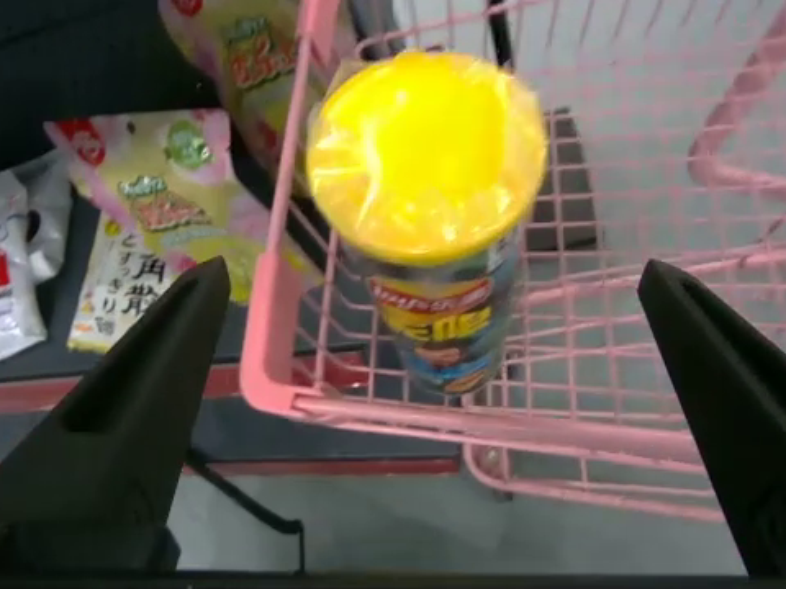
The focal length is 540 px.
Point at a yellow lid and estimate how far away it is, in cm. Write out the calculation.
Location: (428, 133)
Endpoints: (307, 158), (544, 158)
Span in pixels = 544 - 307 = 237 px
True span: about 6.8 cm
Depth = focal length * true span / span in pixels = 540 * 6.8 / 237 = 15.5 cm
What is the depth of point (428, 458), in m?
0.83
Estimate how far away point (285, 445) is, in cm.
91.5
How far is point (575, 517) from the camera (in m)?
0.85
